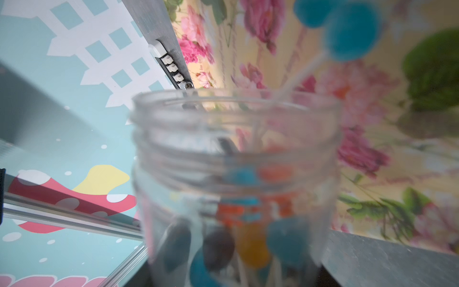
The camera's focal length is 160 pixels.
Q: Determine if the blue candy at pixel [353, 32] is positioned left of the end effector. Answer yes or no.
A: No
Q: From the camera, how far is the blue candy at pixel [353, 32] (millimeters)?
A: Approx. 54 mm
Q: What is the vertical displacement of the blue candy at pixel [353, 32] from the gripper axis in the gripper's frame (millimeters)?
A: Up 94 mm
